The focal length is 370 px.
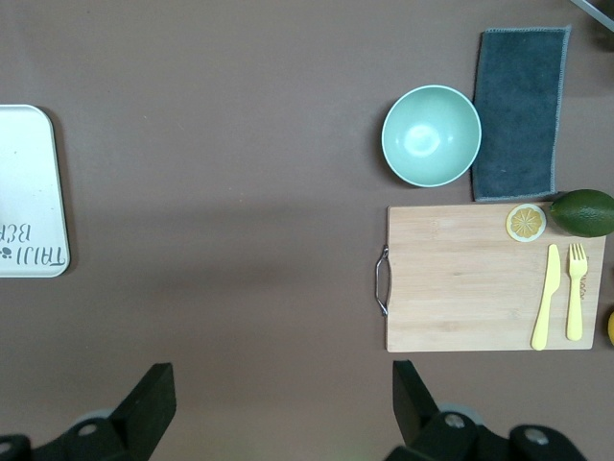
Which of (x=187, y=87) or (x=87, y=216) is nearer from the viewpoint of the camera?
(x=187, y=87)

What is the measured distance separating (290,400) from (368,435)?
15.0 cm

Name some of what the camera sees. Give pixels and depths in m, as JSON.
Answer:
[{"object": "cutting board", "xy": [469, 279], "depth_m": 0.573}, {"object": "cream bear-printed tray", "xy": [30, 193], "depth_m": 0.573}, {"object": "yellow knife", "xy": [545, 297], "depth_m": 0.574}]

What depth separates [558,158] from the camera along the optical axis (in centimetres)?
54.8

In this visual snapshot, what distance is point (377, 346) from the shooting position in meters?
0.606

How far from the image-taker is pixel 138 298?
602mm

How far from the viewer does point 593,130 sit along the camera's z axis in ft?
1.772

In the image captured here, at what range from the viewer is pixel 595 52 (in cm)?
52.1

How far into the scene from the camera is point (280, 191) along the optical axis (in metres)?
0.566

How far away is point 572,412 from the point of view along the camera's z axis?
61.7 cm

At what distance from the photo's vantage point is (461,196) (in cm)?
56.2

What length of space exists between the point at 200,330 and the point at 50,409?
0.313 metres

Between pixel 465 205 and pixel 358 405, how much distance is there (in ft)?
1.228

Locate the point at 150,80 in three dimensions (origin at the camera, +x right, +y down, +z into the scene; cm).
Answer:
(-23.3, -22.3, 54.1)

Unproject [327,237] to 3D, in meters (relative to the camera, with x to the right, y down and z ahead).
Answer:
(0.029, 0.009, 0.578)

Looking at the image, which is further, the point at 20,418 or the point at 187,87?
the point at 20,418

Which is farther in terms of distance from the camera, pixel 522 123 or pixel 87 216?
pixel 87 216

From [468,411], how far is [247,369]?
37.9cm
